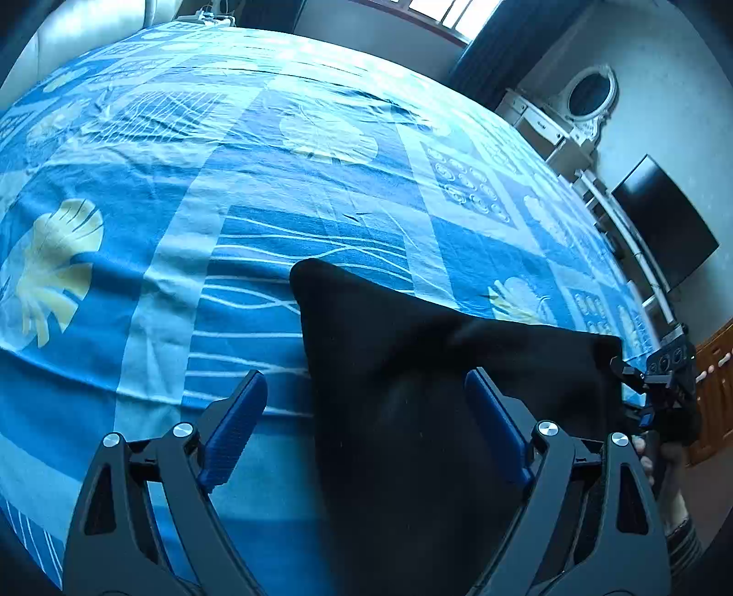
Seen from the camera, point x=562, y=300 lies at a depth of 0.313 metres.
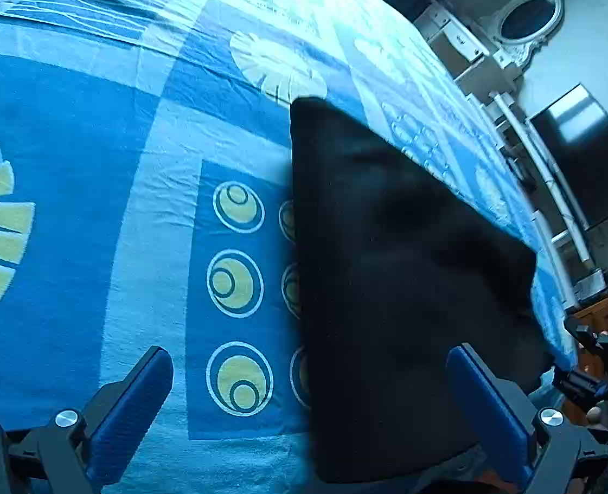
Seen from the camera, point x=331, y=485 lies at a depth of 0.144 metres.
